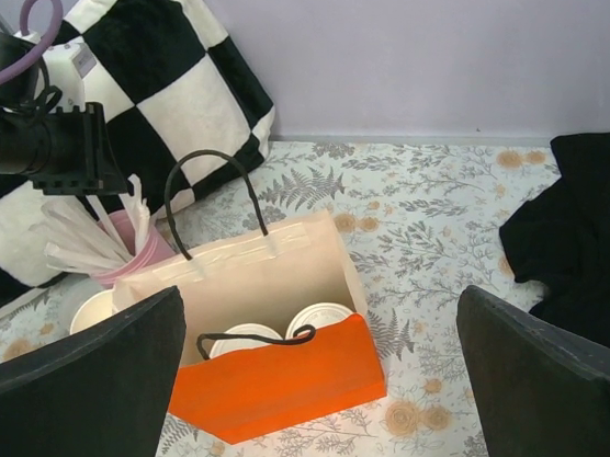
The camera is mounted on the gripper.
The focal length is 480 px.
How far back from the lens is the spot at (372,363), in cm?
Its depth is about 48.2cm.

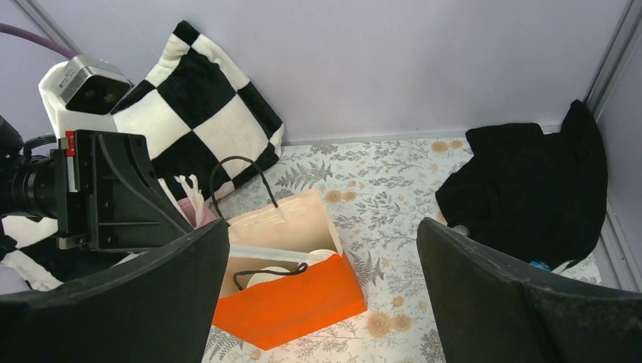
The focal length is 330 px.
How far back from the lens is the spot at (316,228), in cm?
Its depth is about 55.2cm.

